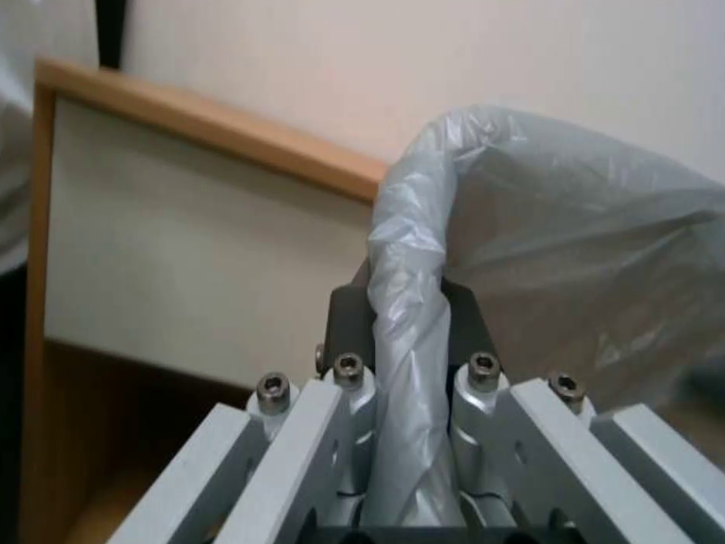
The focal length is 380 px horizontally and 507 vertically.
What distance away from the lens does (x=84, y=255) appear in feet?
0.945

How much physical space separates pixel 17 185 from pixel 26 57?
0.288 feet

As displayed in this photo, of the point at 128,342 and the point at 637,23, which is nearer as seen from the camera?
the point at 128,342

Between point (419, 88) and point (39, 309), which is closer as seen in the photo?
point (39, 309)

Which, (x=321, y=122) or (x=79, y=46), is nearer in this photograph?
(x=79, y=46)

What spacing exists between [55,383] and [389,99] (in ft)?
1.647

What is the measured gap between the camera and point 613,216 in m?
0.154

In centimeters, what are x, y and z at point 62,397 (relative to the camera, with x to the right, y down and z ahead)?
(-27.3, 8.6, 34.1)

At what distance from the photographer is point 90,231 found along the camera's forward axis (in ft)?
0.934

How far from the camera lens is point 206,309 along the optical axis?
1.010 feet

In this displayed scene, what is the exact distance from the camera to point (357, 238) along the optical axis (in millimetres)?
308

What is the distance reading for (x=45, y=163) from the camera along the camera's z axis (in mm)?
271

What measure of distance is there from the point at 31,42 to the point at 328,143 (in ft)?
1.183

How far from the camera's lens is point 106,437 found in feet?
1.476

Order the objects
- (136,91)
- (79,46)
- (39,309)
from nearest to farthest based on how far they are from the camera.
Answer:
(136,91)
(39,309)
(79,46)

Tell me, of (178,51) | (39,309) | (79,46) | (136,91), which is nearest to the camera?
(136,91)

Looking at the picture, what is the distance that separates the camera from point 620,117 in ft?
2.130

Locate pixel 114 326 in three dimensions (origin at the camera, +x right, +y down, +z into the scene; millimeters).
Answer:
(-200, 33, 303)

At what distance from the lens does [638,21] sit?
0.619 metres

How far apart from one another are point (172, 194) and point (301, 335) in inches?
5.12

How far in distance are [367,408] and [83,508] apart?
0.497m

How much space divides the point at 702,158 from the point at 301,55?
0.719 meters

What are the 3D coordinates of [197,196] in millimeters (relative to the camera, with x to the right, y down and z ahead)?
(-126, -43, 287)
